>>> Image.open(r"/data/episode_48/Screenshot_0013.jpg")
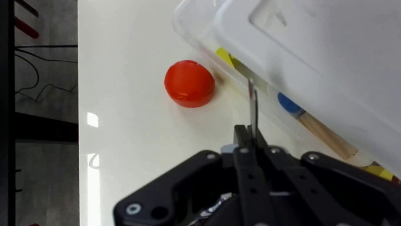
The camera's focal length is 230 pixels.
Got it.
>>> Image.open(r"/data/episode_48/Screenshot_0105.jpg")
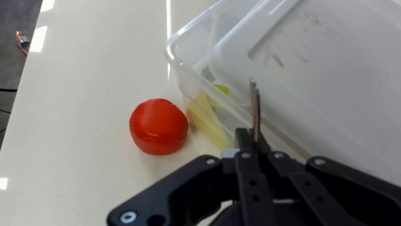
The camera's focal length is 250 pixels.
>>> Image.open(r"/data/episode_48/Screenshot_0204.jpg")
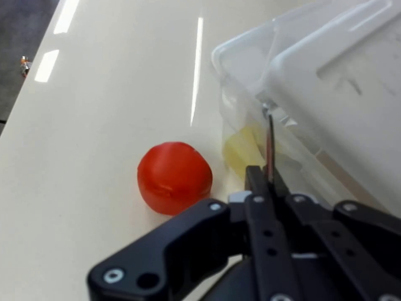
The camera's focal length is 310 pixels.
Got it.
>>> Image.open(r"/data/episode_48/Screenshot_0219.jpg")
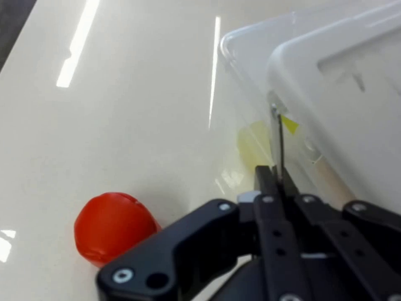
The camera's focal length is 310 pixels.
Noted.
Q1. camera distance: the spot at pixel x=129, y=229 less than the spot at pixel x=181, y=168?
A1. Yes.

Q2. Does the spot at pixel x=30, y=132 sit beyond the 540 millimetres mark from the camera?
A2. No.

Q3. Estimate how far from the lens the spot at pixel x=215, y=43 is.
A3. ~353 millimetres.

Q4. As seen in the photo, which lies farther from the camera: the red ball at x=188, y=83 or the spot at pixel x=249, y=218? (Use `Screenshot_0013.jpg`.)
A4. The red ball at x=188, y=83.

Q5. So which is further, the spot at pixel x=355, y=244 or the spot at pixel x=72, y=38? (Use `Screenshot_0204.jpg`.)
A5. The spot at pixel x=72, y=38.

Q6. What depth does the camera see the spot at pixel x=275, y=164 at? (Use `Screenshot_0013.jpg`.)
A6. ~114 millimetres.

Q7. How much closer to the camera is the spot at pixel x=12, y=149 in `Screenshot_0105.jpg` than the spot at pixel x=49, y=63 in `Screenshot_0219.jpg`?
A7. 83 millimetres.

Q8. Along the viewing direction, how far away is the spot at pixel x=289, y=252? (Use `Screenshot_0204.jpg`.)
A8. ~89 millimetres.

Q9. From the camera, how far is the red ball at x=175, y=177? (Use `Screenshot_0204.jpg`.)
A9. ~220 millimetres.

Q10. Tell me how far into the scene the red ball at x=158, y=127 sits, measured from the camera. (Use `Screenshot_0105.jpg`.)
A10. ~233 millimetres.

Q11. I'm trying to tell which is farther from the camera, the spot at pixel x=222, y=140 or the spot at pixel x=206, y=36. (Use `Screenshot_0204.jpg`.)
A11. The spot at pixel x=206, y=36.

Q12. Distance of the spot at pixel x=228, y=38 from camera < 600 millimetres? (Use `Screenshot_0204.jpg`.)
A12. Yes.

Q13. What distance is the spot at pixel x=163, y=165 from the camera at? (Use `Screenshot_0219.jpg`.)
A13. ~276 millimetres.

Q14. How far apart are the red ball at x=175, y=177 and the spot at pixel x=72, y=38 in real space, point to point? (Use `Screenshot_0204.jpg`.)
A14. ~217 millimetres.

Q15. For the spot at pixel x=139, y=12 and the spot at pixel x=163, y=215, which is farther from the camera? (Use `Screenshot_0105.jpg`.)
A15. The spot at pixel x=139, y=12.

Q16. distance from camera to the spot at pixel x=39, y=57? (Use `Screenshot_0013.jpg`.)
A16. ~1279 millimetres.

